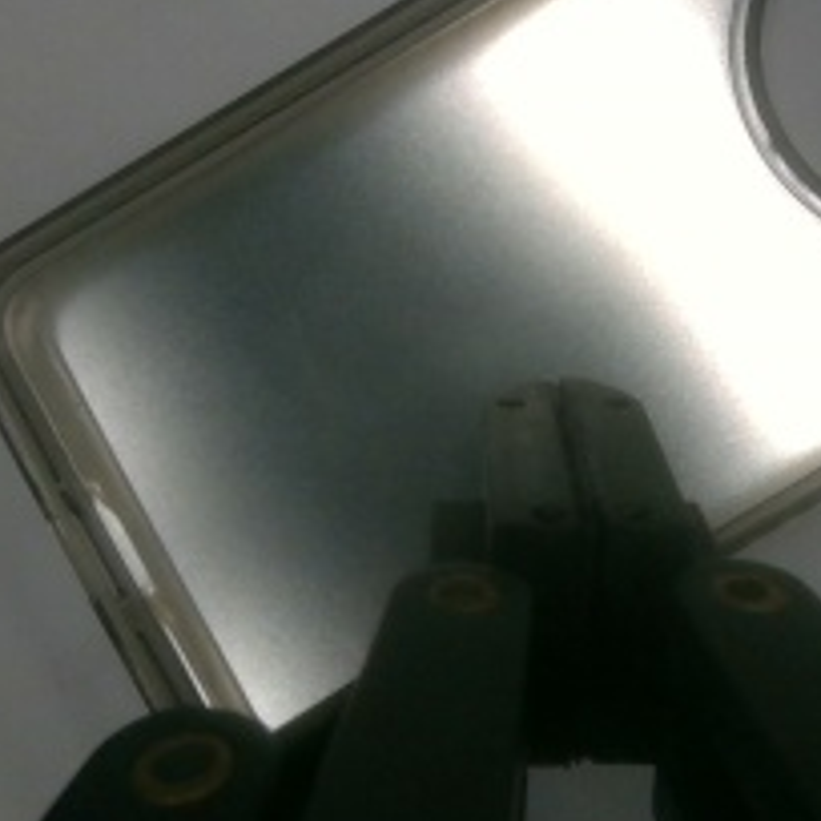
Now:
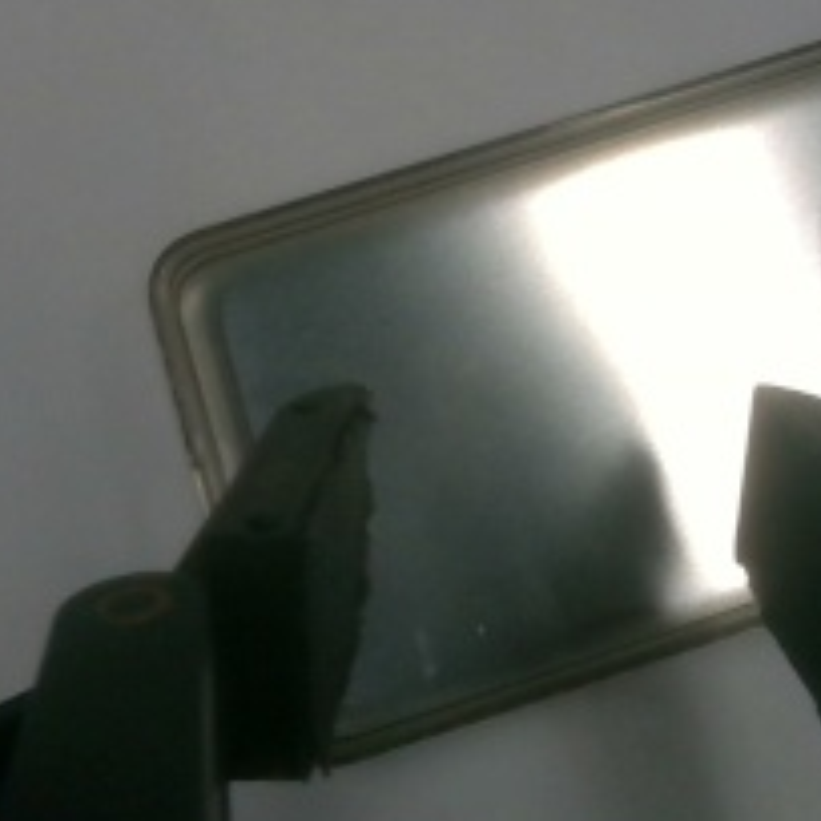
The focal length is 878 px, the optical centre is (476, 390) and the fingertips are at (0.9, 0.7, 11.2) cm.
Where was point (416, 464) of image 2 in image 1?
[311, 464]
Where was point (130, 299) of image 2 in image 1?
out of view
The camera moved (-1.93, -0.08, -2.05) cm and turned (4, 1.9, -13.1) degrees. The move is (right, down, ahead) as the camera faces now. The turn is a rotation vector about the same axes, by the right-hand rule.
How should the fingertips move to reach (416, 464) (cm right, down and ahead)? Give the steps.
In image 1: (311, 464)
Lens distortion: small
With the camera's turn undone = (311, 464) rotated by (-4, -1.9, 13.1) degrees = (260, 483)
Parallax in x = 260 - 416 = -156 px
Pixels from centre = 260 - 476 = -216 px
Depth = (focal length · move right - pixels from centre · move ahead) / parallax = (878 · (-1.93) - (-216) · (-2.05)) / (-156) = (-1694.54 - 442.8) / (-156) = -2137.34 / (-156) = 13.7 cm
Right of the camera = (x - centre x) · depth / focal length = (416 - 476) · 13.7 / 878 = -0.9 cm
Down from the camera = (y - centre y) · depth / focal length = (464 - 390) · 13.7 / 878 = 1.2 cm
Offset = (right, down, depth) - fingertips = (-0.9, 1.2, 13.7) - (0.9, 0.7, 11.2) = (-1.8, 0.5, 2.5) cm
Is that point where the fingertips would close? no
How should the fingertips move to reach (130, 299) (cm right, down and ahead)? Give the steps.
In image 1: out of view, so can't triangulate
Depth ≈ 14.2 cm
Right of the camera = (x - centre x) · depth / focal length = (130 - 476) · 14.2 / 878 = -5.6 cm
Down from the camera = (y - centre y) · depth / focal length = (299 - 390) · 14.2 / 878 = -1.5 cm
Offset = (right, down, depth) - fingertips = (-5.6, -1.5, 14.2) - (0.9, 0.7, 11.2) = (-6.5, -2.2, 3.0) cm
Is that point where the fingertips would close? no
